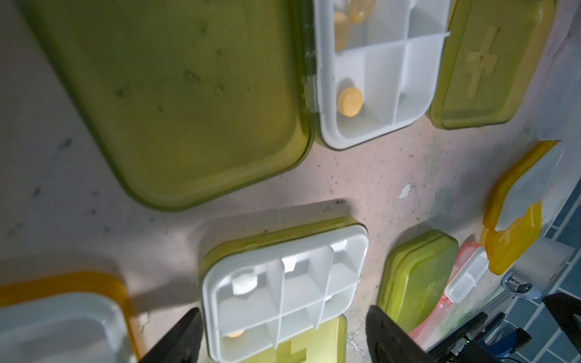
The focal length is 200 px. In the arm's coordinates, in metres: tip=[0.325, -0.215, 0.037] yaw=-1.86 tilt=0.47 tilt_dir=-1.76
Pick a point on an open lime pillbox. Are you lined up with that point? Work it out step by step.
Open lime pillbox: pixel (282, 282)
Going straight down, the gripper lands at: (276, 295)
Offset right in the image ≈ 0.003 m
Offset up in the image ≈ 0.007 m
Image right, in the arm's axes = (cos(yaw), sin(yaw)) = (cos(-1.86), sin(-1.86)) = (-0.285, -0.958)
Image up, in the arm's axes = (-sin(yaw), cos(yaw)) = (0.958, -0.285)
Move = offset right × image right + offset up × image up = 0.003 × (-0.285, -0.958) + 0.007 × (0.958, -0.285) = (0.006, -0.005) m
New position = tip + move = (0.325, -0.215) + (0.006, -0.005) = (0.331, -0.220) m
Distance to move = √(0.006² + (-0.005)²) = 0.008 m
Lined up (within 0.02 m)? 0.008 < 0.02, so yes
